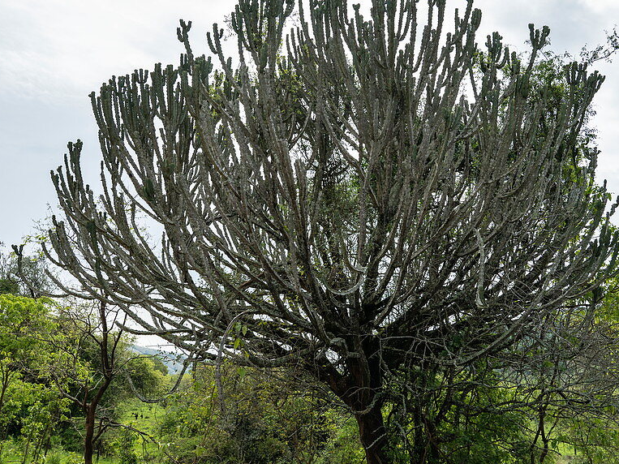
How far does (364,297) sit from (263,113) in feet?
8.58

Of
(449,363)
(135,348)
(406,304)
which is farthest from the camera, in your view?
(135,348)

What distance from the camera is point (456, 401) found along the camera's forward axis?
21.9 feet

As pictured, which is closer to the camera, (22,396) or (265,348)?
(265,348)

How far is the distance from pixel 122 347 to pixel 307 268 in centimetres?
1549

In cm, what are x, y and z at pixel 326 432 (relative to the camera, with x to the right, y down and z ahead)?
(46, 520, 1254)

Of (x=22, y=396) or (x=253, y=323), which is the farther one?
(x=22, y=396)

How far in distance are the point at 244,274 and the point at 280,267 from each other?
0.43 meters

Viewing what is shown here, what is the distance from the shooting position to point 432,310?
19.8 ft

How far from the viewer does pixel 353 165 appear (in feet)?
19.5

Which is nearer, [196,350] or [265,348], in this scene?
[196,350]

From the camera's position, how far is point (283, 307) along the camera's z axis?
17.4ft

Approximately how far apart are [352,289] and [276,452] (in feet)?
43.4

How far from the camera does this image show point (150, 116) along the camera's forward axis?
5.44 metres

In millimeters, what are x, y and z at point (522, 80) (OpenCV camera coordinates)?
(2389, -1697, 5216)

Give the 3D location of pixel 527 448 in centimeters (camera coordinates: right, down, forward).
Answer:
(343, 340, 731)

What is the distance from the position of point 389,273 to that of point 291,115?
2768 mm

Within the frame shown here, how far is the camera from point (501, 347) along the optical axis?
6.01 metres

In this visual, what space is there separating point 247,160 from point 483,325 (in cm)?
410

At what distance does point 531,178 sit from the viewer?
512 cm

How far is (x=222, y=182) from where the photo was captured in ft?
17.0

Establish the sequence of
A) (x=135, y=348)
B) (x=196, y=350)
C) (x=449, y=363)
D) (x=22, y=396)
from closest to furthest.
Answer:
(x=196, y=350) → (x=449, y=363) → (x=22, y=396) → (x=135, y=348)

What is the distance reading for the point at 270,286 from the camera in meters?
5.21
